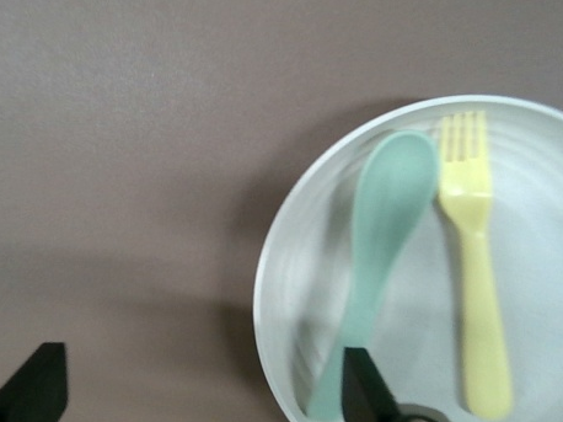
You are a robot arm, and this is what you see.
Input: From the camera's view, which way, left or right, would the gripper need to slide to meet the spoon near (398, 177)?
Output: Right
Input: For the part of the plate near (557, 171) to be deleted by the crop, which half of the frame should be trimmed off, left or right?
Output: Right
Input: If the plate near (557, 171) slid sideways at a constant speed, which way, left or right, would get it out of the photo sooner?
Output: Right
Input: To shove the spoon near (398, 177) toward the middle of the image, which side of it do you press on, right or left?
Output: Right
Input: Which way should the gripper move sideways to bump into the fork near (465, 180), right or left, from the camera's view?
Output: Right
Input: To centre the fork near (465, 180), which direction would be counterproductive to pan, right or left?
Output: Left
